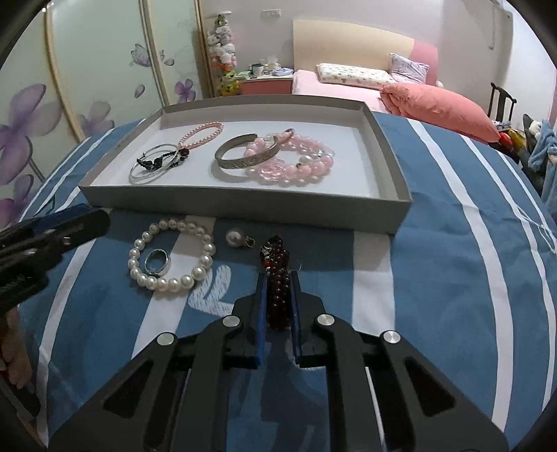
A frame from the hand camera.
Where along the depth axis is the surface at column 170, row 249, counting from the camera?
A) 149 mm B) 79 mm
A)
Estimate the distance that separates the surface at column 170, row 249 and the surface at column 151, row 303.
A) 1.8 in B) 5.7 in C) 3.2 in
A)
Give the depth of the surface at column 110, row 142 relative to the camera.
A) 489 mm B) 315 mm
B)
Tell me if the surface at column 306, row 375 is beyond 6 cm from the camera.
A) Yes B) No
A)
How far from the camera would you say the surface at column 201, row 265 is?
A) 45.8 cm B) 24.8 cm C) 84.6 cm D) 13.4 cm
D)
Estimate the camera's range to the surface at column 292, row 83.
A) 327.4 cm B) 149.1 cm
B)
